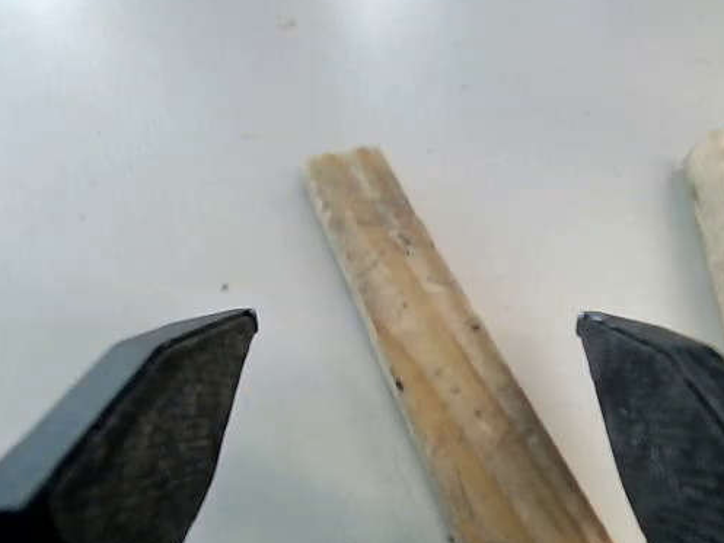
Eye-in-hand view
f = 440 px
Q: Distance of the surface at (382, 398) from camera < 0.065m? True or false?
A: False.
Q: Tell me the distance between the camera and the surface at (469, 428). (in m) Number only.
A: 0.097
Q: Compute the depth difference, the surface at (683, 185) minus the surface at (344, 466). (in m) Number only.
A: 0.046
Q: Camera distance of the surface at (714, 185) in m? Number only.
A: 0.137
Q: need distance the surface at (714, 185) to the surface at (656, 187)
(in m) Number only.
A: 0.017
Q: Can you tell me whether the surface at (656, 187) or the surface at (380, 382) is closer to the camera?
A: surface at (380, 382)
Q: How far is the surface at (683, 185) located from the surface at (344, 466) in m? Number only.
A: 0.150
